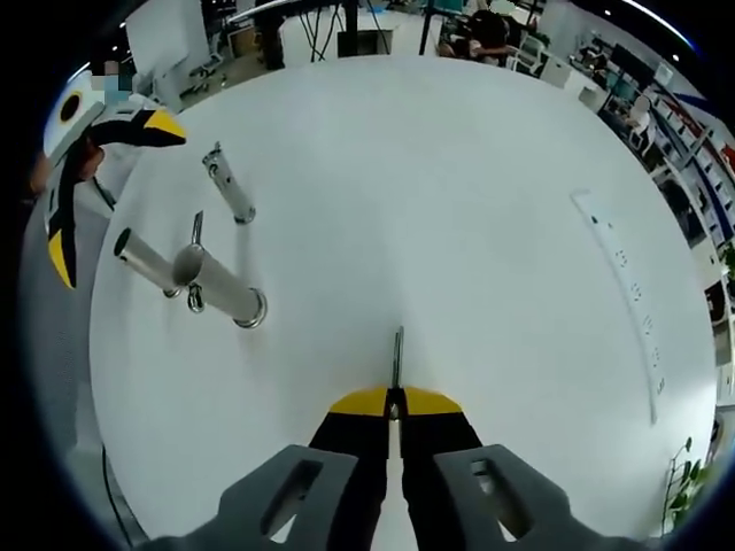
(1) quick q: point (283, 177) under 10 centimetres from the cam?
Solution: No.
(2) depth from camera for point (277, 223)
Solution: 17.1 centimetres.
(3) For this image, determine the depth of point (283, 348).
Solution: 13.7 centimetres.
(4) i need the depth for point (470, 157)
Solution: 21.3 centimetres.
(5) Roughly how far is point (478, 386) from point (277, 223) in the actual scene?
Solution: 18.2 centimetres.
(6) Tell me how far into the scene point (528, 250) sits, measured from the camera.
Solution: 17.4 centimetres.
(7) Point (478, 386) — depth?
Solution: 13.4 centimetres.
